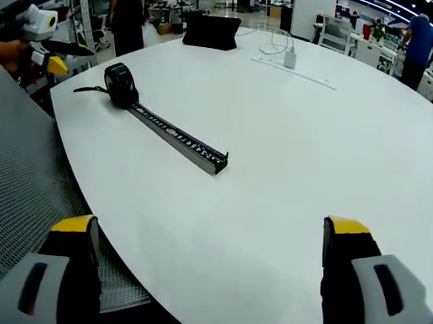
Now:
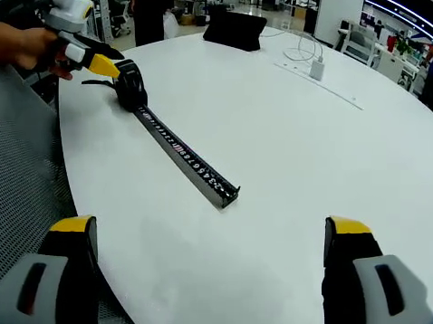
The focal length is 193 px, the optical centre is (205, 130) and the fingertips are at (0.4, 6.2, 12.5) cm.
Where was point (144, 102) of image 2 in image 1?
[136, 99]
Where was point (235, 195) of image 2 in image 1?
[226, 161]
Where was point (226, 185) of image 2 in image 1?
[217, 154]
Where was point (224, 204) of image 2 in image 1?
[216, 170]
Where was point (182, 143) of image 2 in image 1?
[174, 127]
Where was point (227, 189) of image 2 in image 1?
[218, 156]
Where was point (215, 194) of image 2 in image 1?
[207, 162]
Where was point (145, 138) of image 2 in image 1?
[141, 129]
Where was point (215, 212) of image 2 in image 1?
[209, 179]
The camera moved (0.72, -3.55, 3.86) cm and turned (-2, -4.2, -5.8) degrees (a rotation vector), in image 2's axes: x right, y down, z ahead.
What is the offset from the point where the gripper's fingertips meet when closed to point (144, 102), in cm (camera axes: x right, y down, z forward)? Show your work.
In image 1: (136, 99)
Lens distortion: too large to triangulate
Depth ≈ 34.1 cm
Right of the camera ≈ -11.2 cm
Down from the camera ≈ -5.0 cm
From the fingertips = (right, down, depth) − fingertips = (-11.2, -5.0, 34.1) − (0.4, 6.2, 12.5) = (-11.6, -11.2, 21.6) cm
If I closed now, would that point be between the fingertips? no
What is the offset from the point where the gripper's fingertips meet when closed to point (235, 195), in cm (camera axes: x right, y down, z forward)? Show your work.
In image 1: (226, 161)
Lens distortion: small
Without the rotation = (226, 161) rotated by (2, 4.2, 5.8) degrees = (237, 157)
Parallax in y = 157 − 195 = -38 px
Pixels from centre = 157 − 130 = 27 px
Depth = (focal length × move down − pixels from centre × move ahead) ÷ parallax = (193 × (-3.55) − 27 × 3.86) ÷ (-38) = (-685.15 − 104.22) ÷ (-38) = -789.37 ÷ (-38) = 20.8 cm
Right of the camera ≈ 3.5 cm
Down from the camera ≈ 7.5 cm
From the fingertips = (right, down, depth) − fingertips = (3.5, 7.5, 20.8) − (0.4, 6.2, 12.5) = (3.1, 1.3, 8.3) cm
If I closed now, would that point be between the fingertips? no
